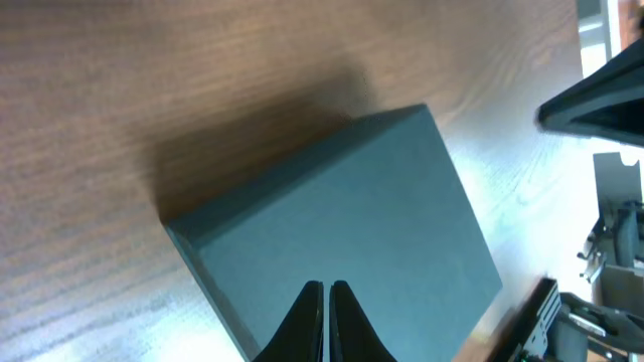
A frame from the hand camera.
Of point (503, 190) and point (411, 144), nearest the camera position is point (411, 144).
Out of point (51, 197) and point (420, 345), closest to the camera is point (51, 197).
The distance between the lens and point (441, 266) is 256mm.
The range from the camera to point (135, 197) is 214mm.
